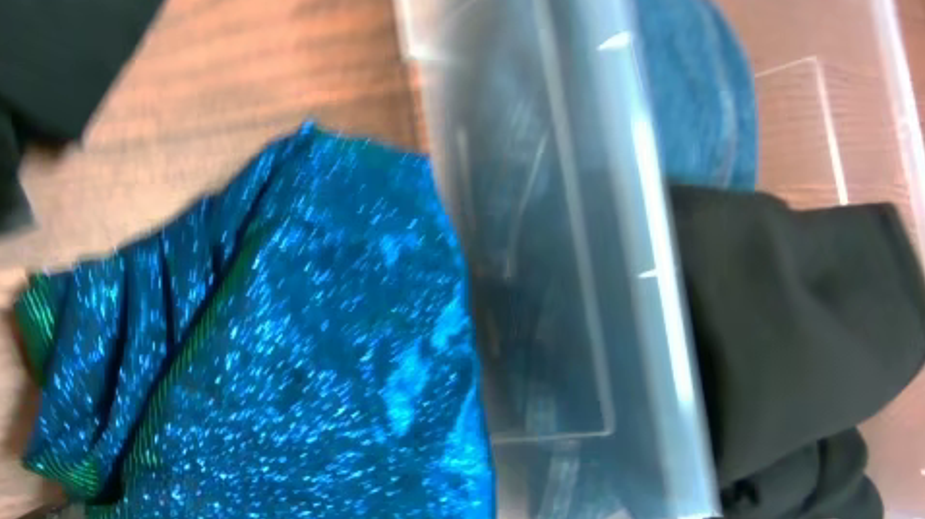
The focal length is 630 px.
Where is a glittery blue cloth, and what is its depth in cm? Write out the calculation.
Pixel: (260, 432)
Opposite edges: (38, 423), (477, 385)
Size in the image = √((477 - 38)² + (423 - 385)²) = 441 px
True size ≈ 13.9 cm
Depth = focal length · true size / size in the image = 630 · 13.9 / 441 = 19.9 cm
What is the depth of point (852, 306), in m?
0.300
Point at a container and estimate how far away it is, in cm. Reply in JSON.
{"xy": [540, 132], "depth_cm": 25.1}
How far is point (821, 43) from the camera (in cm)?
38.5
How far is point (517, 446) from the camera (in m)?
0.287
